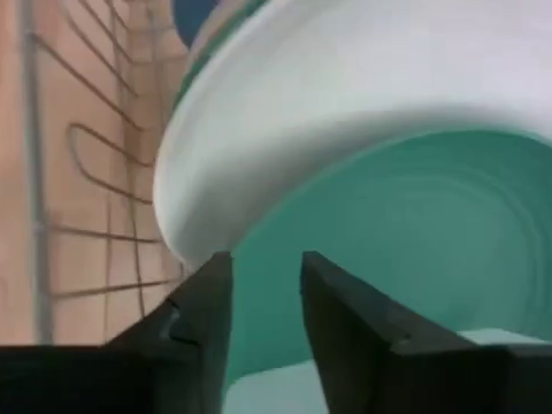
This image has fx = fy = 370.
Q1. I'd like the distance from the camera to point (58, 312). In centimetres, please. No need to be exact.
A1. 25 cm

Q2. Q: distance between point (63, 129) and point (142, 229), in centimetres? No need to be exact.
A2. 10 cm

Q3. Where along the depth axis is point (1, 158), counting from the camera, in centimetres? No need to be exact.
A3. 26 cm

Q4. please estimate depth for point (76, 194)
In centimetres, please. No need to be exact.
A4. 27 cm

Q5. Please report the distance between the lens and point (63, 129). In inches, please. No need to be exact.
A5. 11 in

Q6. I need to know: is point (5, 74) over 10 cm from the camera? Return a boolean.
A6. True

